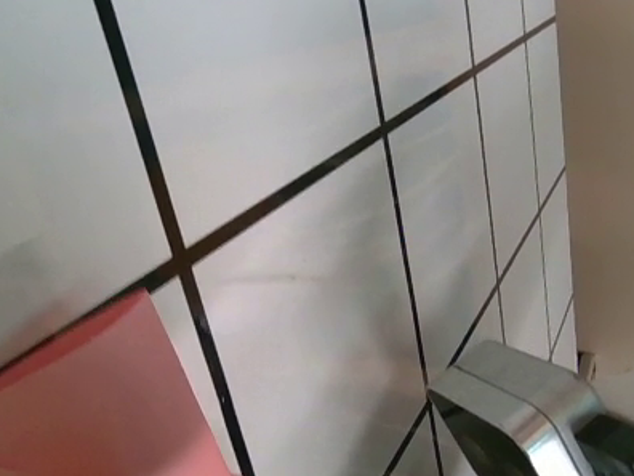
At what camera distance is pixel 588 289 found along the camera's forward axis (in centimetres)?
56.8

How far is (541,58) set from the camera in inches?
15.69

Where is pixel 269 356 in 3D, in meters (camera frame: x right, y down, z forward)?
(-0.011, 0.027, 0.144)

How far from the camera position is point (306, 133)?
160 mm

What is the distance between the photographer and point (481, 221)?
289mm

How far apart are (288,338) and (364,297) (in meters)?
0.042

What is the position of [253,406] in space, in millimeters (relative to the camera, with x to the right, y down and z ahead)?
(-14, 37, 138)

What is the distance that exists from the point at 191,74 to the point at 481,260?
7.74 inches

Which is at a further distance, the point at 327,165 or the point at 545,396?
the point at 327,165

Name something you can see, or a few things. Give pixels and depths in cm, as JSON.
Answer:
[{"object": "pink folds", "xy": [80, 431], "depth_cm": 9.4}]

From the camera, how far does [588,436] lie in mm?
142

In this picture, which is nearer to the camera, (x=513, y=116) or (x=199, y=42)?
(x=199, y=42)

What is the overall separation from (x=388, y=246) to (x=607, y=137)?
1.240 feet

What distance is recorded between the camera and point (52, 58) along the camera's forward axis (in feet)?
0.314

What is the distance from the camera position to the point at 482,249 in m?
0.291

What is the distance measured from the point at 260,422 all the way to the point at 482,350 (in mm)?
68

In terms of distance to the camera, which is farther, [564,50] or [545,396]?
[564,50]

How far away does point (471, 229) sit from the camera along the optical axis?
10.92 inches
